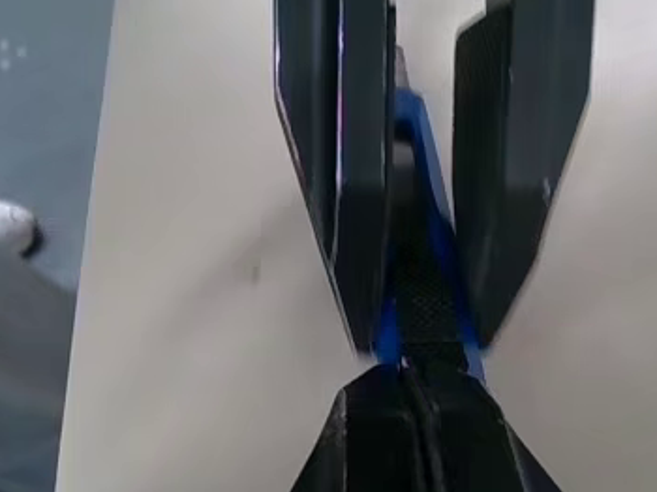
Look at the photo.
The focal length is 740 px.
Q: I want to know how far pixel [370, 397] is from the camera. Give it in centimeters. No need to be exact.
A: 8 cm
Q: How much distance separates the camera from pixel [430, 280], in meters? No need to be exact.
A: 0.11 m
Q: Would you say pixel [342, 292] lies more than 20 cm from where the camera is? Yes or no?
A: no
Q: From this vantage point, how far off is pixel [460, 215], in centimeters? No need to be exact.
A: 10 cm
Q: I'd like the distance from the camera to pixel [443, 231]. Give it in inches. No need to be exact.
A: 4 in
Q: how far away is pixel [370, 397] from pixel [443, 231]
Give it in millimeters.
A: 42 mm
